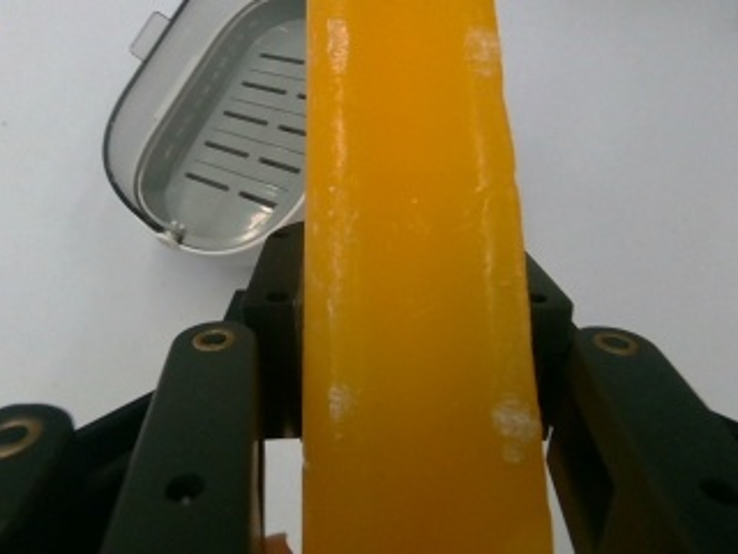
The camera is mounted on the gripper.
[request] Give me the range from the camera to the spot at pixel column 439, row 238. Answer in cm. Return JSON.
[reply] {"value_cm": 8}
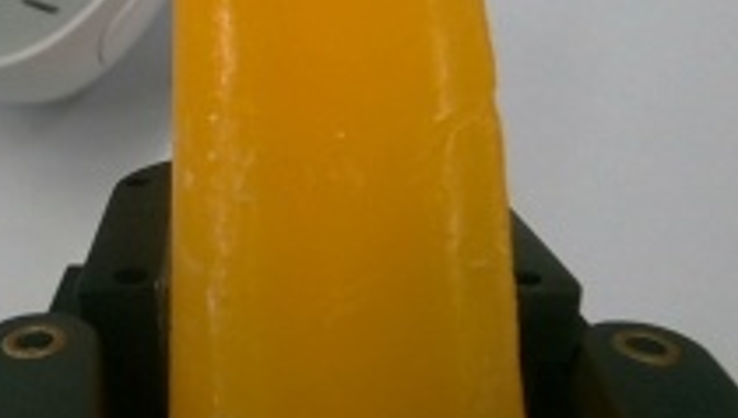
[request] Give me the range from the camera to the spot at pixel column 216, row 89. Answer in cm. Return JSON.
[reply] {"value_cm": 8}
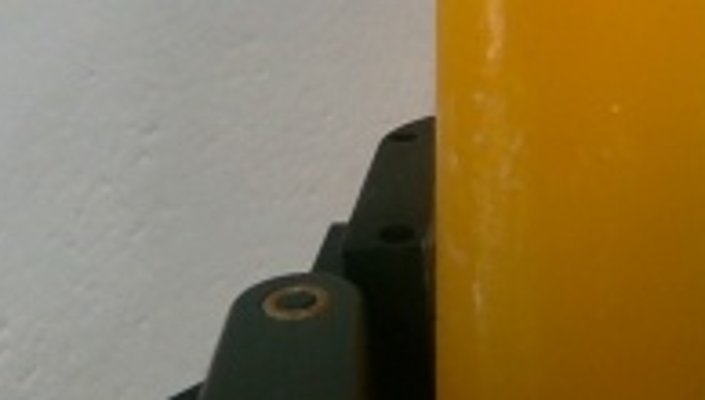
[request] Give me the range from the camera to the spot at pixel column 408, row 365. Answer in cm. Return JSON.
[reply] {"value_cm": 8}
